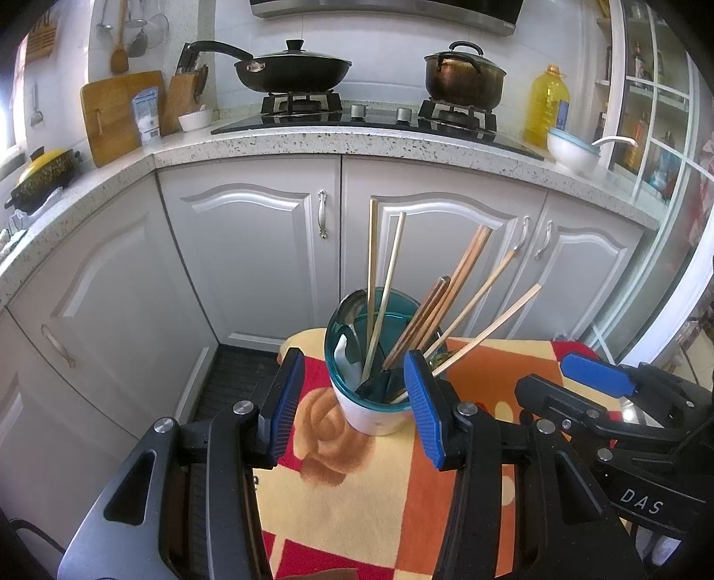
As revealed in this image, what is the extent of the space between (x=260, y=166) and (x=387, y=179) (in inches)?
10.00

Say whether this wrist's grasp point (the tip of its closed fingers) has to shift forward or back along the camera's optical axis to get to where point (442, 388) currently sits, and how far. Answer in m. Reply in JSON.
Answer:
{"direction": "back", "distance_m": 0.043}

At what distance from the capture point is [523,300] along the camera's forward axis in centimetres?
19.0

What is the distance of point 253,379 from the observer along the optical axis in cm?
87.1

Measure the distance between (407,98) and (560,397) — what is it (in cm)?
104.6

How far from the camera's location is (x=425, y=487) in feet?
0.83

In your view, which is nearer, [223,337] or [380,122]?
[380,122]

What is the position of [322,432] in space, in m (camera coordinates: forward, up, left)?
(0.309, -0.174, 0.038)

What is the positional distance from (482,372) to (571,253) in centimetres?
47.3

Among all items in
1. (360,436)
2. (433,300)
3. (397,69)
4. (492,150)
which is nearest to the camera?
(433,300)

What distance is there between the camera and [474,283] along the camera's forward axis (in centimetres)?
64.8

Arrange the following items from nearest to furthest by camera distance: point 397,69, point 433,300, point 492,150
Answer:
1. point 433,300
2. point 492,150
3. point 397,69

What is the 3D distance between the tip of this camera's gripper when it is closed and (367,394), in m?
0.14

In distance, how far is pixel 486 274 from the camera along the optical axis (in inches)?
24.71

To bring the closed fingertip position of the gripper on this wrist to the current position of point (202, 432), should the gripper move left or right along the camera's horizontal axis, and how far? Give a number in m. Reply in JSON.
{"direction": "left", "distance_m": 0.047}

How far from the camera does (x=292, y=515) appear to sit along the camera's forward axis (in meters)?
0.22

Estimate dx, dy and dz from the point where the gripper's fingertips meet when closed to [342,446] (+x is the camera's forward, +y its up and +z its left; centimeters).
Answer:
(16.5, -15.2, 1.2)

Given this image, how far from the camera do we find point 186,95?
607 millimetres

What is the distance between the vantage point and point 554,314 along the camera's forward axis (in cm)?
70.1

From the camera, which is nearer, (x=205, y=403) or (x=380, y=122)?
(x=380, y=122)

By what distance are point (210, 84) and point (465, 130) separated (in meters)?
0.94

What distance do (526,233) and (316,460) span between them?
1.965 ft

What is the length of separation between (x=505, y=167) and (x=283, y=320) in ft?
2.30

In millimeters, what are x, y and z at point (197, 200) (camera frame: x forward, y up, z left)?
(543, 213, 361)

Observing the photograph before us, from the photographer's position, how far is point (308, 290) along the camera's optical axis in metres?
0.71

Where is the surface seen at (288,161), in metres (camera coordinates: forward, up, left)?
(0.480, 0.252, 0.126)

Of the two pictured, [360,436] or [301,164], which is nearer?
[360,436]
